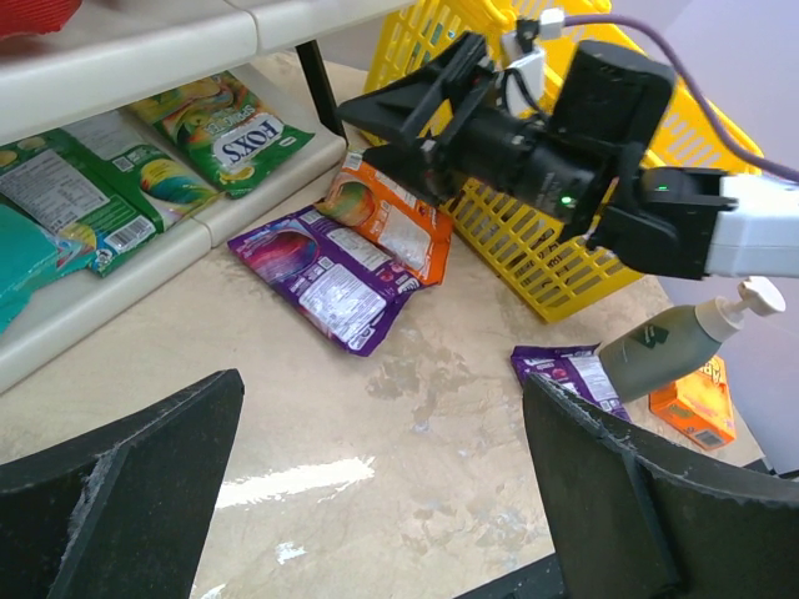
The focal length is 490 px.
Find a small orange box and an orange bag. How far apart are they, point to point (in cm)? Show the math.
Small orange box: at (694, 406), depth ≈ 61.0 cm
Orange bag: at (388, 219), depth ≈ 53.8 cm
Gap in the image plane ≈ 44.4 cm
Depth gap = 61.0 - 53.8 = 7.2 cm
Total distance = √(gap in the image plane² + depth gap²) = √(44.4² + 7.2²) = 45.0 cm
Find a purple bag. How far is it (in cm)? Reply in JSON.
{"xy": [331, 281], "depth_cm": 45.7}
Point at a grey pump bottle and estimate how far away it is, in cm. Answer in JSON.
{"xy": [674, 345], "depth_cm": 53.8}
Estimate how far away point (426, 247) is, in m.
0.563
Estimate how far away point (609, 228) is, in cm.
33.1
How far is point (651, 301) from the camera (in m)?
0.777
